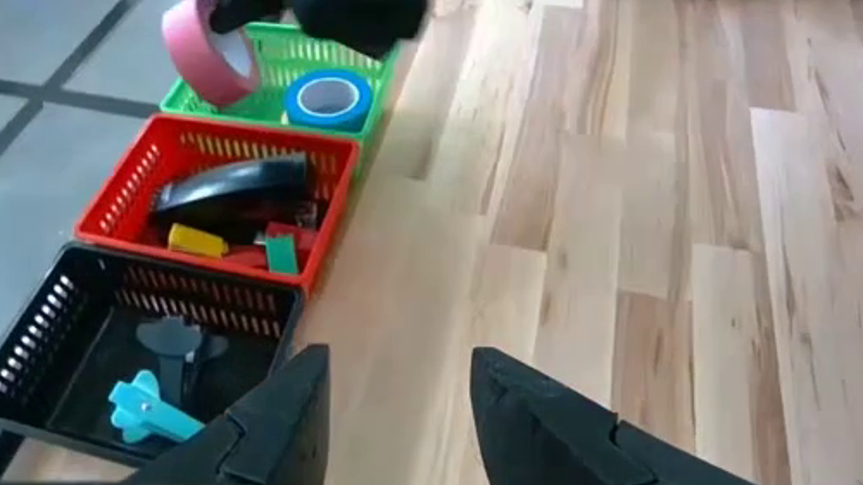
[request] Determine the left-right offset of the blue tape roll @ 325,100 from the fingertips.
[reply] left by 3.1 cm
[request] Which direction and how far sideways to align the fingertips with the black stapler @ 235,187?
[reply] left by 8.5 cm
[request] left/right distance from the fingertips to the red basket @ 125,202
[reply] left by 16.2 cm
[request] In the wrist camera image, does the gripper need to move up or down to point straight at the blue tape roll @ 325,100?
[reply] up
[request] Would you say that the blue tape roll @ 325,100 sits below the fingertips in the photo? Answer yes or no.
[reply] no
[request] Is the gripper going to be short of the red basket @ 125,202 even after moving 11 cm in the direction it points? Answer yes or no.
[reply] yes
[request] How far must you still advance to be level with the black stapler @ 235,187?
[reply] 25.5 cm
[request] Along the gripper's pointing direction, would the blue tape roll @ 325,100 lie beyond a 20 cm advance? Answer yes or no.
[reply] yes
